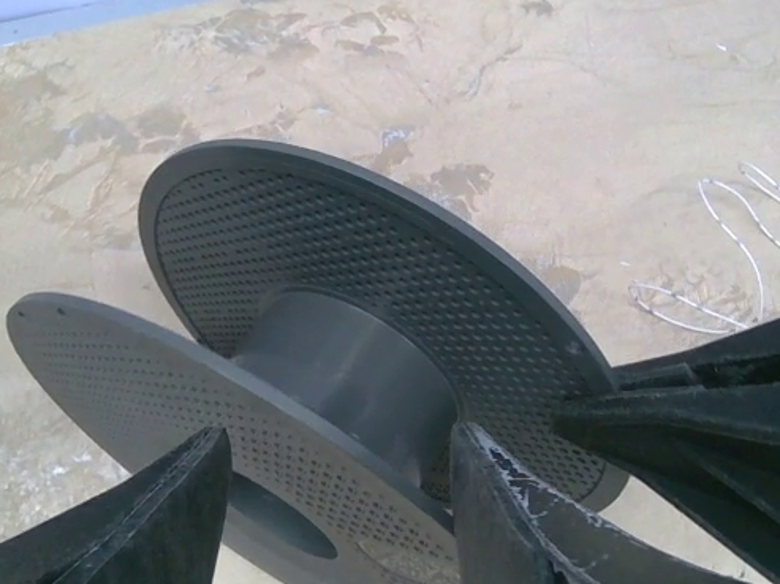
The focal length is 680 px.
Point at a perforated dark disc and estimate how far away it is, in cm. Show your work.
Location: (269, 217)
Edge pixels: (141, 199), (608, 392)
Size in the image = √((608 − 141)² + (392 − 199)²) = 505 px
Real size ≈ 15.4 cm
Distance from the camera = focal length × real size / size in the image = 680 × 15.4 / 505 = 20.7 cm
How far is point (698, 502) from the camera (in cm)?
18.3
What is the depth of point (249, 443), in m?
0.17
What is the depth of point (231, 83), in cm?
42.2
